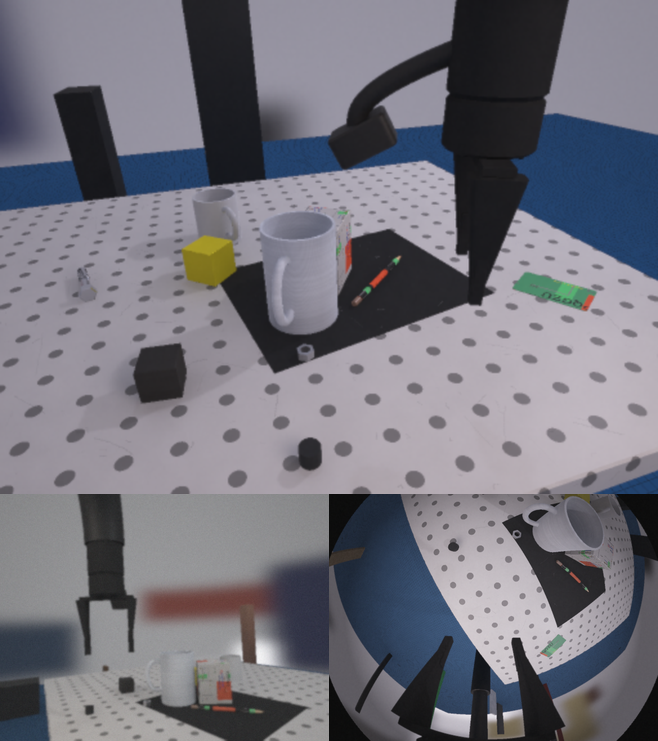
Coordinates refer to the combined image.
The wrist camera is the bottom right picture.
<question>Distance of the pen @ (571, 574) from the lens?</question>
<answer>approx. 0.19 meters</answer>
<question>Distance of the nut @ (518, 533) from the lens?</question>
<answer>approx. 0.16 meters</answer>
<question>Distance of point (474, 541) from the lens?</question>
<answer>approx. 0.17 meters</answer>
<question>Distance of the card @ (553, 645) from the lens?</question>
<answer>approx. 0.30 meters</answer>
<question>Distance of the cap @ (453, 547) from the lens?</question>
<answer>approx. 0.16 meters</answer>
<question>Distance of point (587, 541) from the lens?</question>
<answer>approx. 0.10 meters</answer>
